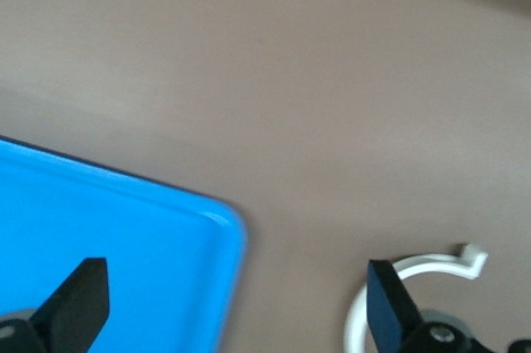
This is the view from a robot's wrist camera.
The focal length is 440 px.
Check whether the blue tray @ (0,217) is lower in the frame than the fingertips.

No

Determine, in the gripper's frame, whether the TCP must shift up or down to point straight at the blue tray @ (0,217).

Down

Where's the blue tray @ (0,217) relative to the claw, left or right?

Left

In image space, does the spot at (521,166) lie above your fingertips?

Yes

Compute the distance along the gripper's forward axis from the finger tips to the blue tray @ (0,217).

25.3 cm

